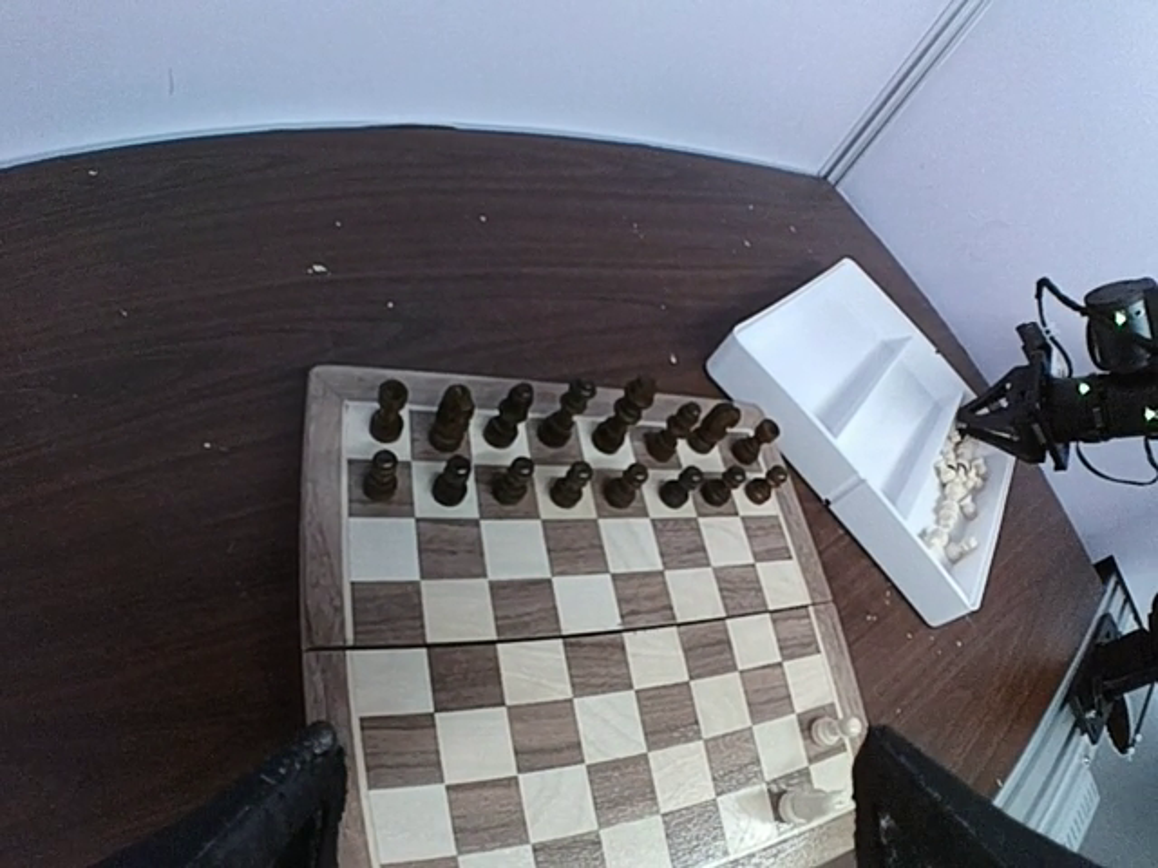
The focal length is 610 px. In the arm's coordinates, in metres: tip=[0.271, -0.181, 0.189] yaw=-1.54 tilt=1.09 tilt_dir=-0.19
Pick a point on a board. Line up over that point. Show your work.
Board: pixel (592, 682)
Spot straight below the gripper: (449, 797)
Gap right in the picture ≈ 0.059 m
Gap up in the picture ≈ 0.056 m
Picture right, in the arm's axes = (cos(yaw), sin(yaw)) = (cos(-1.54), sin(-1.54)) = (0.031, -1.000)
Picture up, in the arm's axes = (-sin(yaw), cos(yaw)) = (1.000, 0.031)
Move = gap right · picture right + gap up · picture up = 0.059 · (0.031, -1.000) + 0.056 · (1.000, 0.031) = (0.058, -0.057) m
New position = tip + move = (0.271, -0.181) + (0.058, -0.057) = (0.329, -0.238) m
Length of the move = √(0.058² + (-0.057)²) = 0.081 m
Lined up before moving (within 0.02 m)? 0.081 ≥ 0.02, so no
